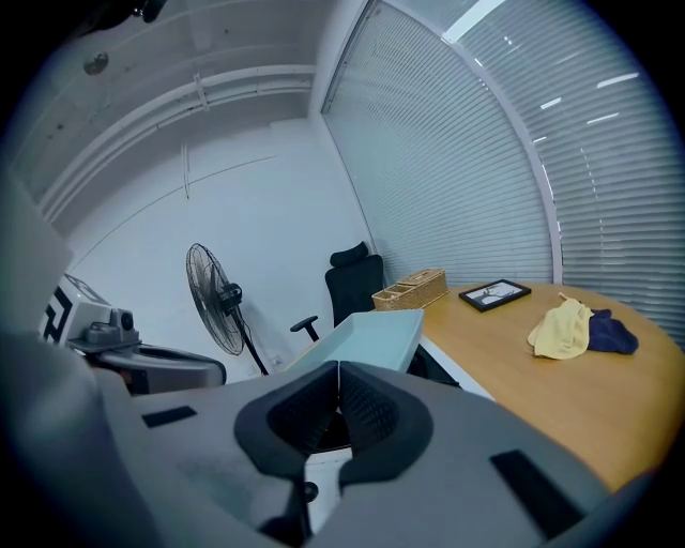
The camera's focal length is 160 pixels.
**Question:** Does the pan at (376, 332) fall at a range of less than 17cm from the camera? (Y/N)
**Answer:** N

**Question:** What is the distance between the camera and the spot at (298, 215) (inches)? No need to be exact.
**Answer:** 51in

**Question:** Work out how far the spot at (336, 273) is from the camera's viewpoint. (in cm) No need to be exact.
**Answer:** 132cm

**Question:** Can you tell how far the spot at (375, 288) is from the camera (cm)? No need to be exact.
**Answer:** 114cm

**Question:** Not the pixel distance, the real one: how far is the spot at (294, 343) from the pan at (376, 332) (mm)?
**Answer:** 1218mm

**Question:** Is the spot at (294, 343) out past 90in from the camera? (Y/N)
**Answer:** N

